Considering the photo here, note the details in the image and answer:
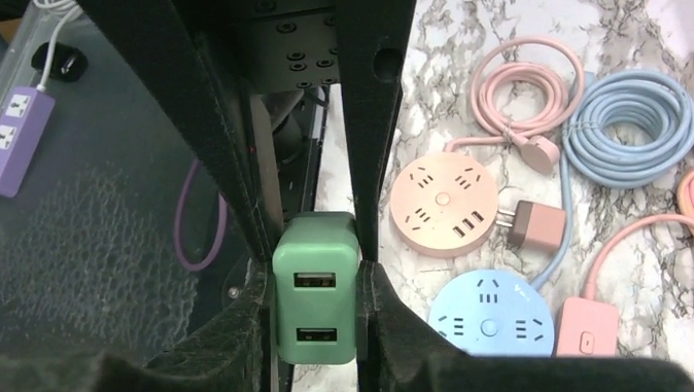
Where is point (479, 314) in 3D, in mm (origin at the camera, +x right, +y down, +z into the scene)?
(119, 107, 399)

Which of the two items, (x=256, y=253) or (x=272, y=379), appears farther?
(x=256, y=253)

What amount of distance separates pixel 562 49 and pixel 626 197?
15.9 centimetres

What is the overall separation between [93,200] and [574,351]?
59.0 centimetres

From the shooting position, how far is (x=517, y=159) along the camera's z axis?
484mm

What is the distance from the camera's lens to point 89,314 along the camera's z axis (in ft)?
1.709

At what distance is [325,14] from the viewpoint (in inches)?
5.25

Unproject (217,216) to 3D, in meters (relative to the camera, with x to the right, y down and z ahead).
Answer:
(-0.156, 0.025, 0.536)

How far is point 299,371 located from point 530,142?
12.97 inches

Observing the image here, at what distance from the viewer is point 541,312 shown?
388mm

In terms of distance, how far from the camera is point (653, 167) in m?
0.409

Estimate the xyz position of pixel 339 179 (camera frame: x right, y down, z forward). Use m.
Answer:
(-0.009, -0.019, 0.524)

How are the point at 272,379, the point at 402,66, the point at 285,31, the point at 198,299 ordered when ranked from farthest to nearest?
the point at 198,299
the point at 285,31
the point at 402,66
the point at 272,379

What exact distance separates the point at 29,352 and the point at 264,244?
54.3cm

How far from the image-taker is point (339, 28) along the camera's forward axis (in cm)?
10.8

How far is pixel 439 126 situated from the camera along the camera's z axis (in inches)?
20.62

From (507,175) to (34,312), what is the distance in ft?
1.927

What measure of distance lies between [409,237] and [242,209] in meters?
0.323

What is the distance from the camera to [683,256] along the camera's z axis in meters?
0.408

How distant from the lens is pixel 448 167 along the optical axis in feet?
1.531

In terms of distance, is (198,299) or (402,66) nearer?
(402,66)

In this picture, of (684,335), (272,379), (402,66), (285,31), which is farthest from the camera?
(684,335)

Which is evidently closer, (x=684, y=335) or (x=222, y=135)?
(x=222, y=135)
